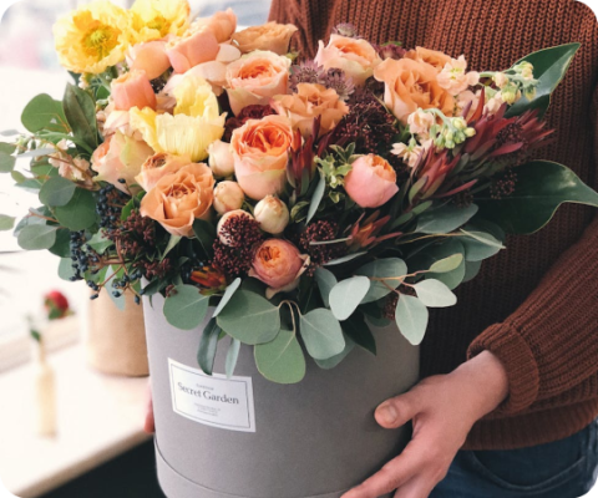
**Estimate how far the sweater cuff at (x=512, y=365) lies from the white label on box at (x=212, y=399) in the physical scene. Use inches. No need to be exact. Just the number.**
14

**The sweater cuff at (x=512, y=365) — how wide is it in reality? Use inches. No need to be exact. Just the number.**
4

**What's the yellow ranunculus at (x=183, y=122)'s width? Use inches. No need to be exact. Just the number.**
3

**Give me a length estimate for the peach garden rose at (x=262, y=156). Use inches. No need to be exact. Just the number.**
3

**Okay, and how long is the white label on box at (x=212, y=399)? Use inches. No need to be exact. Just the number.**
3

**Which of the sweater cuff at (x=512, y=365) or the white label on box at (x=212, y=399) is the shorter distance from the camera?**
white label on box

